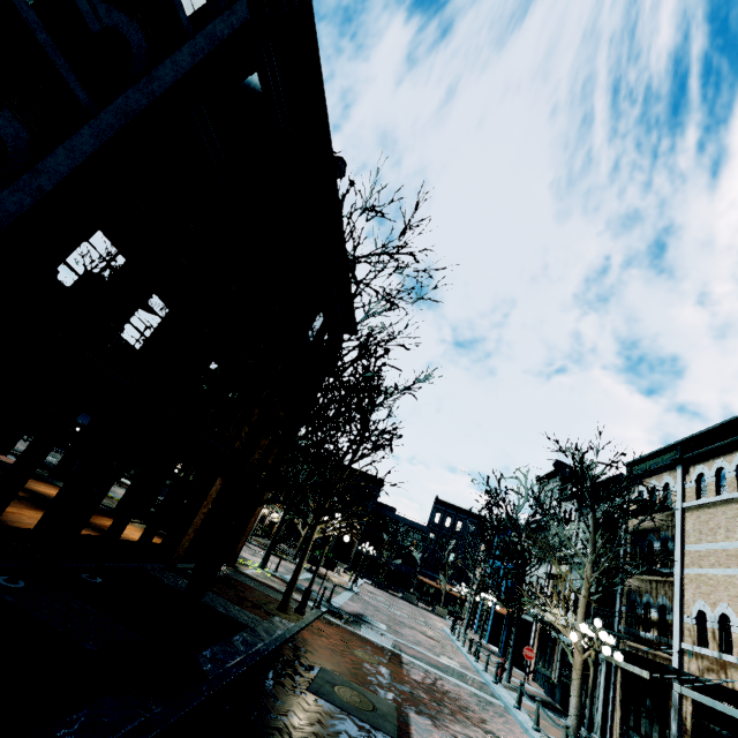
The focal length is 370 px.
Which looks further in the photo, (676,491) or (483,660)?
(483,660)

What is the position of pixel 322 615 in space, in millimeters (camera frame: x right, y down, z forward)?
(-1996, 10524, 15773)

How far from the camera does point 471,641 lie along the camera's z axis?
2248 centimetres

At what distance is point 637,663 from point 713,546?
7.05m

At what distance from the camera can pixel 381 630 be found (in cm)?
1823

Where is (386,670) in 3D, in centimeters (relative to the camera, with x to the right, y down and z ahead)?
(58, 974, 1192)

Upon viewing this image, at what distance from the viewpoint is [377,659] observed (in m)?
12.8

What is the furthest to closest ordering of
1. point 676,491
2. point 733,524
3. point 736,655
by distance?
point 676,491 → point 733,524 → point 736,655

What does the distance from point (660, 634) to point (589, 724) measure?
264 inches

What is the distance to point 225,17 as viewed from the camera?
6.90 metres

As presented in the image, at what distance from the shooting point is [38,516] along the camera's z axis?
1123cm

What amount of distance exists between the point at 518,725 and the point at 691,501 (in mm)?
10667

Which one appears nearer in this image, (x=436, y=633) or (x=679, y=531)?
(x=679, y=531)

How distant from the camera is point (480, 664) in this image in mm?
20000

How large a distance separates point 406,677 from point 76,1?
57.1 ft

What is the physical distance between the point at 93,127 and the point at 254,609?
12831 mm

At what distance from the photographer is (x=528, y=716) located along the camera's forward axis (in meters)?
13.4

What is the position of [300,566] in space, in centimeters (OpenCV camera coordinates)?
(-245, 708, 1320)

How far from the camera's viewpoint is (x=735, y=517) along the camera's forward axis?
12648mm

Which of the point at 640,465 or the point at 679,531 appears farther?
the point at 640,465

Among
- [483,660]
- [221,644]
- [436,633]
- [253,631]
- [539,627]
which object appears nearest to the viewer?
[221,644]

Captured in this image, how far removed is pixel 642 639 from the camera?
1503 centimetres

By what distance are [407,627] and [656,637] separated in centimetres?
1348
